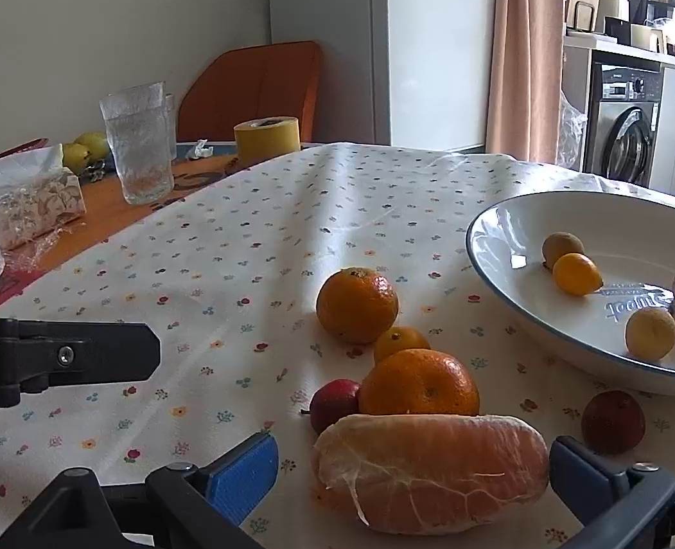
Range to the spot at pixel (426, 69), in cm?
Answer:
102.1
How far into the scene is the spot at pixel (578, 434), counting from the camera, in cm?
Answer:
16.8
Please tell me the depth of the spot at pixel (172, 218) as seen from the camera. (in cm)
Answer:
41.0
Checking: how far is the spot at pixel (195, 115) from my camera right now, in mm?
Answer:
1255
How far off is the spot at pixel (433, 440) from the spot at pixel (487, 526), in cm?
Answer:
4.0
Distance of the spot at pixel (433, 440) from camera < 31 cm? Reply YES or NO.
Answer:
YES
